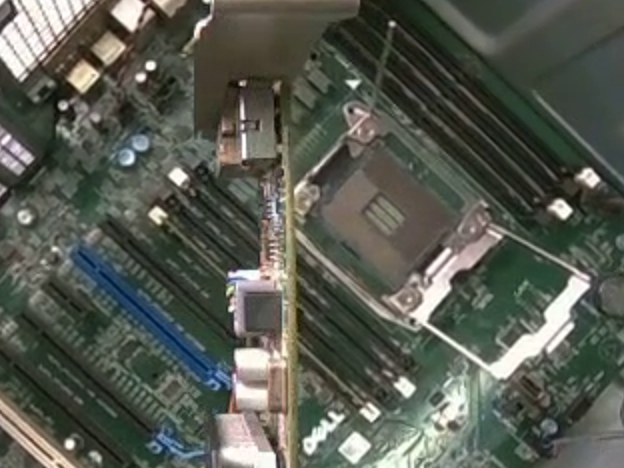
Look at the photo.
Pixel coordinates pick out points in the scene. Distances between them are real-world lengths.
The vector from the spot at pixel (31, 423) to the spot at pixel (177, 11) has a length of 21 cm.
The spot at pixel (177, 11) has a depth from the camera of 38 cm.
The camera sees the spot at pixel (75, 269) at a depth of 37 cm.
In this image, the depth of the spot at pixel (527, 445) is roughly 40 cm.
